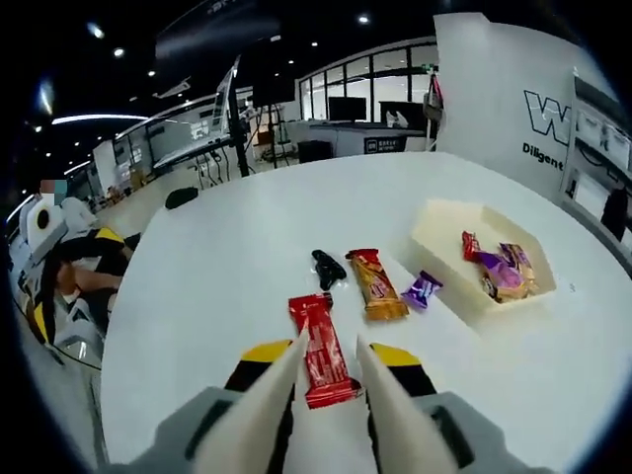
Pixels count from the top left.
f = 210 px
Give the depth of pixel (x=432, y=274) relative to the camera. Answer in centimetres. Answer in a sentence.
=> In this image, the depth of pixel (x=432, y=274) is roughly 19.3 cm.
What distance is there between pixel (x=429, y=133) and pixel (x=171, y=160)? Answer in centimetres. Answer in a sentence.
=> Taking depth into account, pixel (x=429, y=133) and pixel (x=171, y=160) are 245.9 cm apart.
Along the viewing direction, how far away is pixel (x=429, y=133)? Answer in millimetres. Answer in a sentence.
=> The camera sees pixel (x=429, y=133) at a depth of 1926 mm.
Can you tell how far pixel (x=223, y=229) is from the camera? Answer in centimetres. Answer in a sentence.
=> Seen from the camera, pixel (x=223, y=229) lies at a depth of 29.9 cm.
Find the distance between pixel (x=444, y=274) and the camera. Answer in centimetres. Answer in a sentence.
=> The z-distance from the camera to pixel (x=444, y=274) is 17.1 cm.
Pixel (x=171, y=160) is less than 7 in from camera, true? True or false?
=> false
